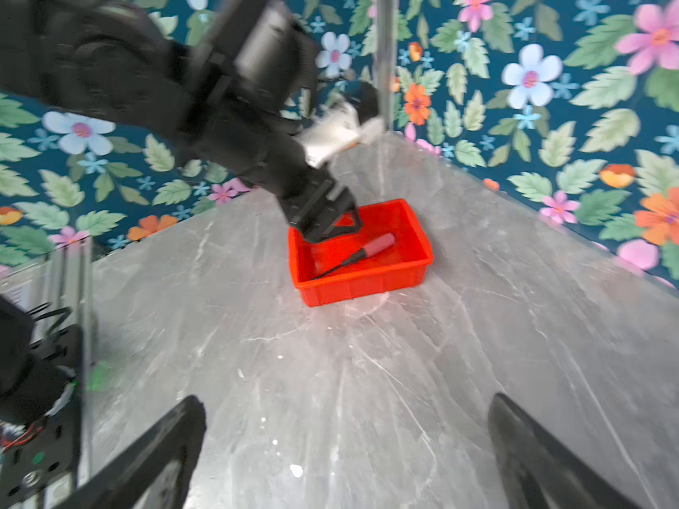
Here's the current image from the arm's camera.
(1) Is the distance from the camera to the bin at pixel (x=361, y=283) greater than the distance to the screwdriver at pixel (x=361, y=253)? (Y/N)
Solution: N.
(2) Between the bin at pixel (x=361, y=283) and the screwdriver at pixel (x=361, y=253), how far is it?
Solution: ~7.4 centimeters.
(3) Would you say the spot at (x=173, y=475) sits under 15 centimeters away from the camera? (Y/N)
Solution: Y.
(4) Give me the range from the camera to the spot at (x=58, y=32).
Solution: ~14.8 centimeters.
